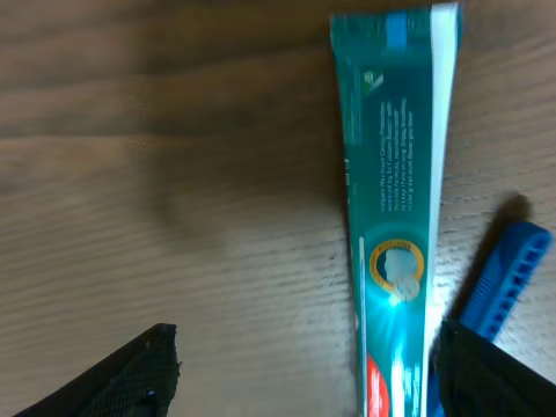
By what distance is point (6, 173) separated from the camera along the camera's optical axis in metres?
0.13

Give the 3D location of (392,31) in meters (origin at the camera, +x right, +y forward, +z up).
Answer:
(0.030, 0.095, 0.046)

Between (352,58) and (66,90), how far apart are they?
3.47 inches

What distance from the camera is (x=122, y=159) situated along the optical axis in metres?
0.12

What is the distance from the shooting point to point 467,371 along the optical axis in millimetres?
76

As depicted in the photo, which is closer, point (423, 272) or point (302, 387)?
point (423, 272)

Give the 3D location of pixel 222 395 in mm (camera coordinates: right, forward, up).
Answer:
(-21, 145, -72)

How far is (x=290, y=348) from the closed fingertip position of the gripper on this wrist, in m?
0.04

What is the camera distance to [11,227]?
13.7cm

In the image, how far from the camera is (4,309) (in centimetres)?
14.7

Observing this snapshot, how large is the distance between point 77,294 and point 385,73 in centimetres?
12.9

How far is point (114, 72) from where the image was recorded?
0.12 meters

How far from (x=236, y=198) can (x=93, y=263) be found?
59 millimetres

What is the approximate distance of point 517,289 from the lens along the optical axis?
10.5 cm

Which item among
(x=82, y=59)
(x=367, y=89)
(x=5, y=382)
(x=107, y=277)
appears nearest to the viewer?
(x=367, y=89)

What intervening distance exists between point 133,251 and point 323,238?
0.07m

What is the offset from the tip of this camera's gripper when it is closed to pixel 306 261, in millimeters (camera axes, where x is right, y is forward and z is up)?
(5, 29, 16)

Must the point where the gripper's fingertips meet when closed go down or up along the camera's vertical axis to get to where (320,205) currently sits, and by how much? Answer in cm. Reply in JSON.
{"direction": "up", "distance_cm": 3.5}

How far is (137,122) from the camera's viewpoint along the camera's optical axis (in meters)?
0.12

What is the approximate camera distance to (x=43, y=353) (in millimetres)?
151

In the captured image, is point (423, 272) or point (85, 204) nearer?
point (423, 272)

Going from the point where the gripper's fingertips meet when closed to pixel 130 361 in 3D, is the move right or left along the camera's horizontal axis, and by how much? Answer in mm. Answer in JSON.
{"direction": "left", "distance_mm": 33}

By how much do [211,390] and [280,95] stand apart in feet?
0.37

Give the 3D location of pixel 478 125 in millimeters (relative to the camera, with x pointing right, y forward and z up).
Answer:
(58, 105, 24)

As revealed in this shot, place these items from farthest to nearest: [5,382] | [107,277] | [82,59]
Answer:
[5,382] > [107,277] > [82,59]

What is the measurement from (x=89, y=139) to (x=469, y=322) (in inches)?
5.26

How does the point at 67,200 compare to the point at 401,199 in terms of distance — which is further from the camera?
the point at 67,200
